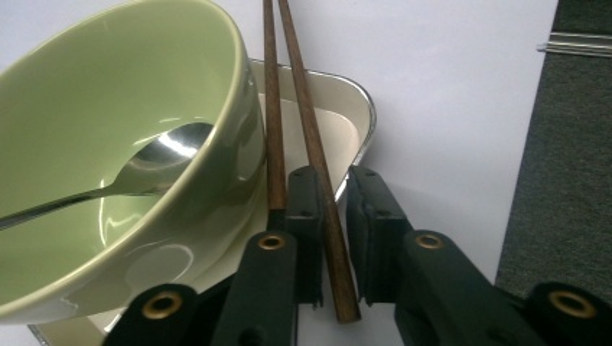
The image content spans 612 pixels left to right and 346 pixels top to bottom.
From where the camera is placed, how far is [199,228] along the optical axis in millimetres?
87

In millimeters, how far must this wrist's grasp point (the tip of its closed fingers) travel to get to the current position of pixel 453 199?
50

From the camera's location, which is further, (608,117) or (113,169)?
(608,117)

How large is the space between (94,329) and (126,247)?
9.5cm

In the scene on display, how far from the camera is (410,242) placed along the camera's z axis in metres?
0.07

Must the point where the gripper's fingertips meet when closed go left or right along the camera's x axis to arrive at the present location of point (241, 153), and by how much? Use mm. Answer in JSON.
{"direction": "left", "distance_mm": 27}

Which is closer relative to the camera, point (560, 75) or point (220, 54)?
point (220, 54)

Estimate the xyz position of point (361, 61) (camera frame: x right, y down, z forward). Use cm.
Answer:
(3.1, -6.2, 17.4)

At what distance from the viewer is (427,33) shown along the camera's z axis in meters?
0.17

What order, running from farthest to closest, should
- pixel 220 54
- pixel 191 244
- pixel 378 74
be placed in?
pixel 378 74 → pixel 220 54 → pixel 191 244

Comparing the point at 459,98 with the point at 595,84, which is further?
the point at 595,84

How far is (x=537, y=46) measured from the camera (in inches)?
5.75

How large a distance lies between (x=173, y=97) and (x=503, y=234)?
0.500ft

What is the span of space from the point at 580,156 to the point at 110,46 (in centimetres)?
99.1

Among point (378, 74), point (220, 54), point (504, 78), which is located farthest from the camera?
point (378, 74)

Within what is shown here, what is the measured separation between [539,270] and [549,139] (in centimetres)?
35.2

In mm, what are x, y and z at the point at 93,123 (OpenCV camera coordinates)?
(-100, -23, 147)

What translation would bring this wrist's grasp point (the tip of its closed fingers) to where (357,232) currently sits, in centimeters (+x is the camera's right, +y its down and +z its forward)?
(0.5, 0.9, -2.9)

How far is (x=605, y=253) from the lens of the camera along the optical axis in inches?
25.85

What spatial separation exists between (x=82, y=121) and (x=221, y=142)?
0.350ft

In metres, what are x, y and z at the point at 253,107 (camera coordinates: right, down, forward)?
(-0.016, -0.020, 0.095)

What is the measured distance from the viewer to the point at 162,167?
0.14 meters

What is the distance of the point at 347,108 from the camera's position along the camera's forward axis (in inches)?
5.91

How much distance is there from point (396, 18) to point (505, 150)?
10.5 cm

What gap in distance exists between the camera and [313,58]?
0.19 m

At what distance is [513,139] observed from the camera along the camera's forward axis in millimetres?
127

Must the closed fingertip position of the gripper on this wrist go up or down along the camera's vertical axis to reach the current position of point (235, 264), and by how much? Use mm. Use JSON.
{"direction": "down", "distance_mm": 28}
